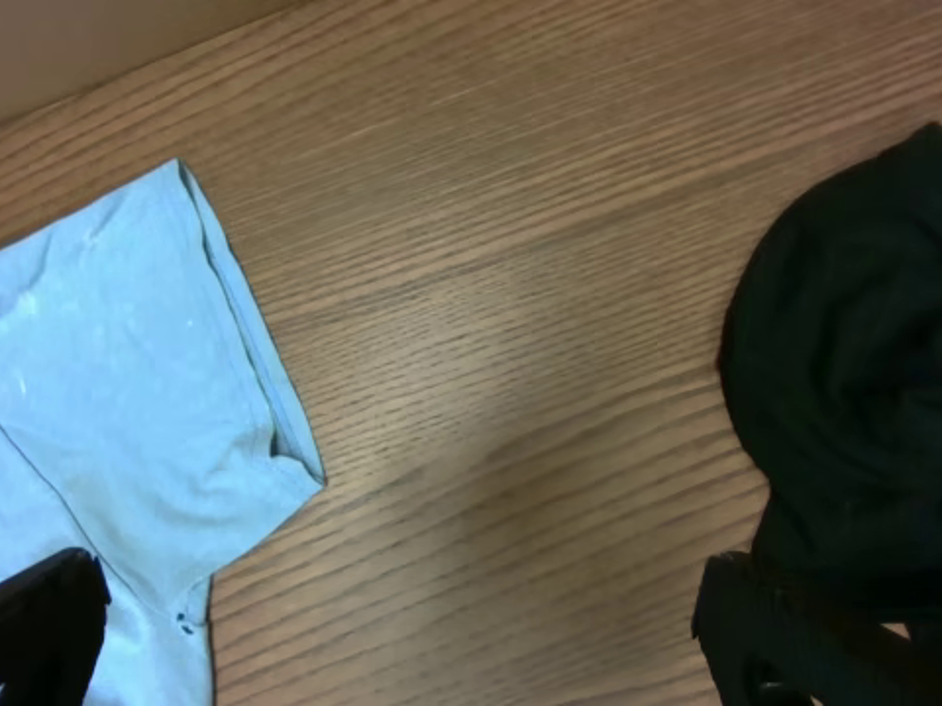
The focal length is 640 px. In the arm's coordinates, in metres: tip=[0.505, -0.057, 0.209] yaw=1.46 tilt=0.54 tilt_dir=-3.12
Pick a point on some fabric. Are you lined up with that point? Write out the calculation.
Fabric: at (63, 412)
Going straight down, the gripper lands at: (439, 469)
Offset right in the picture ≈ -0.194 m
Offset up in the picture ≈ 0.027 m
Picture right, in the arm's axes = (cos(yaw), sin(yaw)) = (cos(1.46), sin(1.46)) = (0.111, 0.994)
Picture up, in the arm's axes = (-sin(yaw), cos(yaw)) = (-0.994, 0.111)
Move = offset right * picture right + offset up * picture up = -0.194 * (0.111, 0.994) + 0.027 * (-0.994, 0.111) = (-0.048, -0.190) m
Goal = tip + move = (0.505, -0.057) + (-0.048, -0.190) = (0.457, -0.247) m
Distance to move = sqrt((-0.048)^2 + (-0.190)^2) = 0.196 m
Lined up (within 0.02 m)? 0.196 >= 0.02, so no
